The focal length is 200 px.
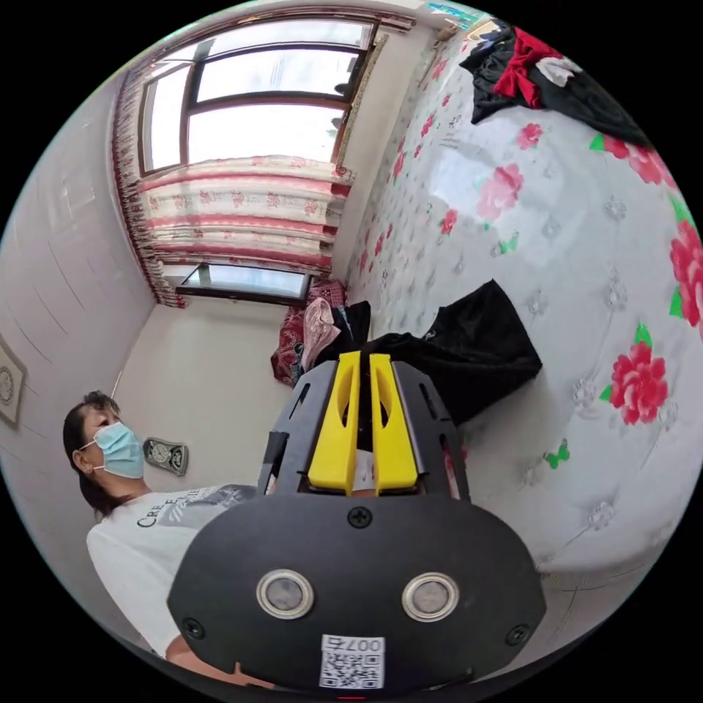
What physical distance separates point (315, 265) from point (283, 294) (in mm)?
592

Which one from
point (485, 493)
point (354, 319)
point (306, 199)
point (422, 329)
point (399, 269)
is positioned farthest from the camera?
point (306, 199)

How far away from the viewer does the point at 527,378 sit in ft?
0.99

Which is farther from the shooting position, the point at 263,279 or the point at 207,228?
the point at 263,279

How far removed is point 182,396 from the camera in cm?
232.3

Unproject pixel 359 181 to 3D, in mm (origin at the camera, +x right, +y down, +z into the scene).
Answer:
(119, -1927, 1776)

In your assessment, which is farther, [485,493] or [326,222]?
[326,222]

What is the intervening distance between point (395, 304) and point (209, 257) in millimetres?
2903

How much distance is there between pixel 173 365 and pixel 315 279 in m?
2.59

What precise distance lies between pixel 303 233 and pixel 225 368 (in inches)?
84.87

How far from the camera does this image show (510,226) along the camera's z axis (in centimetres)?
34.9

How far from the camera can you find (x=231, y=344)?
286.6 centimetres

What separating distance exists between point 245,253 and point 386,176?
2012 millimetres

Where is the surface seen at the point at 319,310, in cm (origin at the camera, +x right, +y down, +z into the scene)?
(-17.6, -28.4, 123.3)

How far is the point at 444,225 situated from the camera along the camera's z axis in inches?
25.51

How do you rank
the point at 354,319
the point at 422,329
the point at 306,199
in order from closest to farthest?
the point at 422,329
the point at 354,319
the point at 306,199

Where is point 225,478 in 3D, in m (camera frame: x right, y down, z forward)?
(-1.519, 1.501, 2.015)

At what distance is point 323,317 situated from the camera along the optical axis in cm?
121.9

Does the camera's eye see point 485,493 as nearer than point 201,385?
Yes

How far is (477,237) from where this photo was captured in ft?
1.56

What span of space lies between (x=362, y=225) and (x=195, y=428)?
341.0 centimetres

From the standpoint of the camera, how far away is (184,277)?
2467 millimetres

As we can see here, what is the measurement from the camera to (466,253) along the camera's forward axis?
0.53 meters
